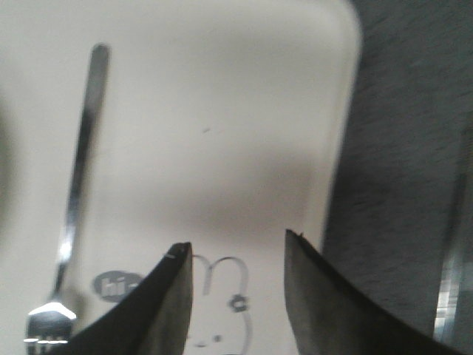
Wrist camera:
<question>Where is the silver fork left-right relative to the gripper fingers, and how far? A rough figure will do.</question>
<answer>10 cm to the left</answer>
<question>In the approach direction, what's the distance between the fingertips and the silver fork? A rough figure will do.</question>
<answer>5 cm</answer>
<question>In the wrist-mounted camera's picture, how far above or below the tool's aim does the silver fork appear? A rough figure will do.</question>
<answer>7 cm down</answer>
